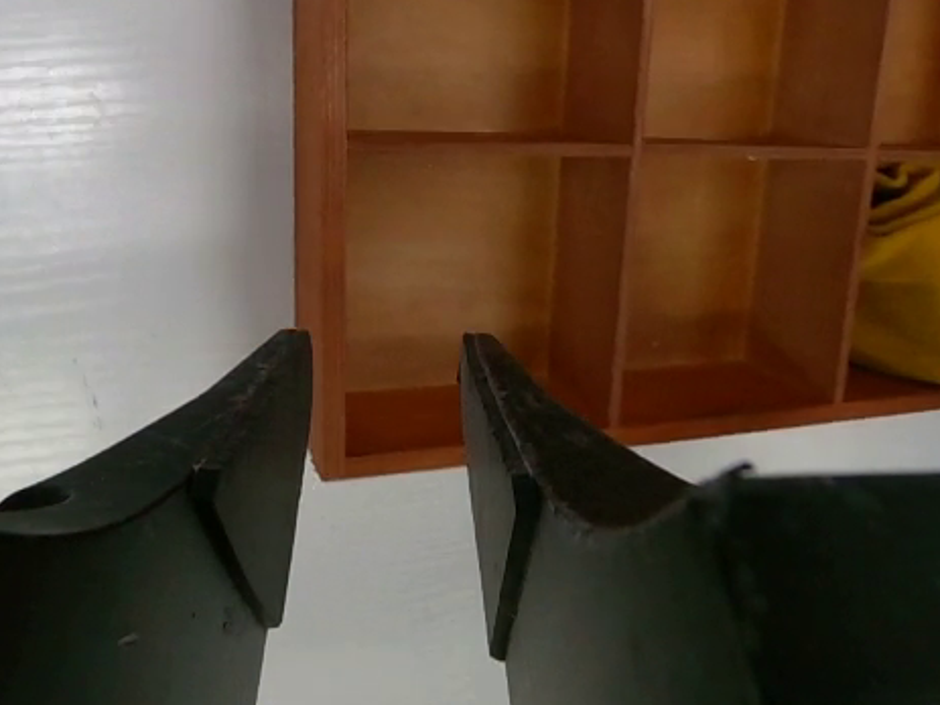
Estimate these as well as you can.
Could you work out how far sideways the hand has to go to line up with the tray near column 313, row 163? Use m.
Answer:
0.020 m to the left
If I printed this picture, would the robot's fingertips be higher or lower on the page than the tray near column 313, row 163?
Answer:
lower
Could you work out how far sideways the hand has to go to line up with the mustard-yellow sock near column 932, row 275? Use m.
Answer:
0.175 m to the right
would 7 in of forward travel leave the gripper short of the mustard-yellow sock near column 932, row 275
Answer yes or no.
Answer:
no
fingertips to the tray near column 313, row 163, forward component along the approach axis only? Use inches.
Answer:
2.6 in
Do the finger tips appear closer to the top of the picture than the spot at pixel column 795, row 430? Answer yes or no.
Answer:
yes
